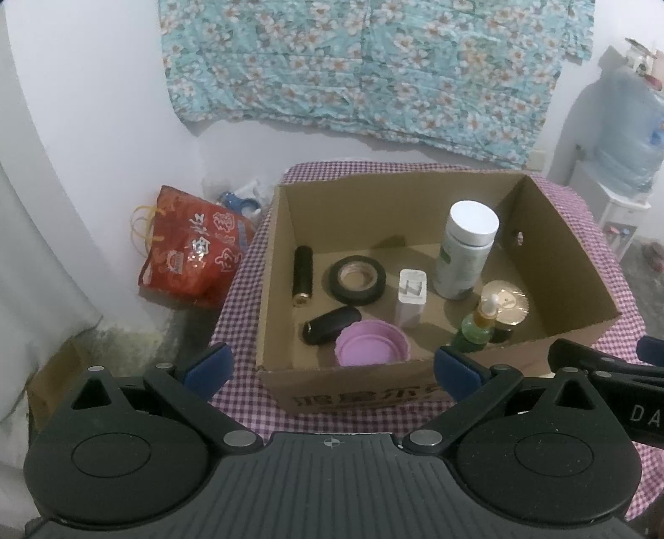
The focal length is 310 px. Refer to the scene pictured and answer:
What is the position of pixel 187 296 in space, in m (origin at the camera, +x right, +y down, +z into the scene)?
(-0.360, 0.065, 0.731)

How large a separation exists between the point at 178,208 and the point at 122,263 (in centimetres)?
21.5

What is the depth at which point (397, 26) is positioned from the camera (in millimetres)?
652

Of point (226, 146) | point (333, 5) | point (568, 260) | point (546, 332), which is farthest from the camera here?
point (226, 146)

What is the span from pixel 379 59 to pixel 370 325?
30.59 inches

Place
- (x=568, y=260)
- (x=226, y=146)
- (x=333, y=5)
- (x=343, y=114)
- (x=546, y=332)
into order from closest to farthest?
(x=568, y=260) < (x=546, y=332) < (x=333, y=5) < (x=343, y=114) < (x=226, y=146)

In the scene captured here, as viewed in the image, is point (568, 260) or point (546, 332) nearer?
point (568, 260)

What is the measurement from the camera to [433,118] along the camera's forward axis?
2.779 ft

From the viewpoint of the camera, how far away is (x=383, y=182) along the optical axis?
0.330 meters

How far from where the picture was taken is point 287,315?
30.4 centimetres

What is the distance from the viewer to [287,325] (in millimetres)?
298

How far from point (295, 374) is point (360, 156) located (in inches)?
36.82

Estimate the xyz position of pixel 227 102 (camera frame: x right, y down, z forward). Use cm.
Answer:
(-33.8, -54.0, 88.1)

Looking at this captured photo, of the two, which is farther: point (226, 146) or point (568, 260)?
point (226, 146)

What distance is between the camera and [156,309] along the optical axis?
2.822 ft

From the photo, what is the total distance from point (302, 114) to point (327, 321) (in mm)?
792

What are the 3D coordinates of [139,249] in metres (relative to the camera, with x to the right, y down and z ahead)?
(-0.535, -0.059, 0.766)

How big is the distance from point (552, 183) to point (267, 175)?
2.996 ft

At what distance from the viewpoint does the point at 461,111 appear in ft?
2.673

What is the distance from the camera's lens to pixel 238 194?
1051 millimetres

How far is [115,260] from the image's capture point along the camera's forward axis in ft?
2.222

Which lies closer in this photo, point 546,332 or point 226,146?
point 546,332

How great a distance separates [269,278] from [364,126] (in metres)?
0.812
